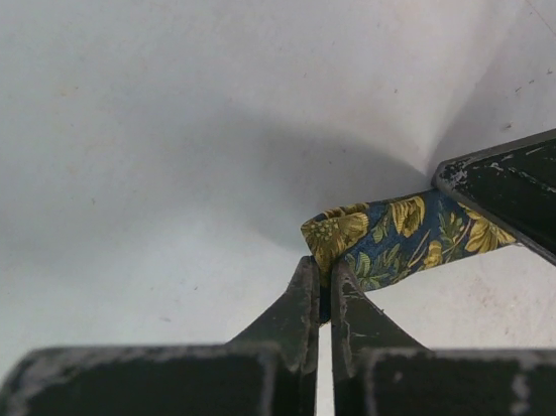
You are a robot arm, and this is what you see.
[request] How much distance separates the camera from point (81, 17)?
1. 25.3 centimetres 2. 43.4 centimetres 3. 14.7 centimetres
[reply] 3
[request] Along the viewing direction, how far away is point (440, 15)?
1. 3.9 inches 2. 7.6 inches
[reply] 2
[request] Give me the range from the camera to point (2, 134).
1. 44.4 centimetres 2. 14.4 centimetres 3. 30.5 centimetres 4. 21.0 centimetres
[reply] 2
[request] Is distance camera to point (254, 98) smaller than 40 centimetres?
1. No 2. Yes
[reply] 2
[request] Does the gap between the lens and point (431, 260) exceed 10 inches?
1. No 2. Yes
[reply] 1
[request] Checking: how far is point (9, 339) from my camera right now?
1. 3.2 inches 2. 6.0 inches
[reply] 2
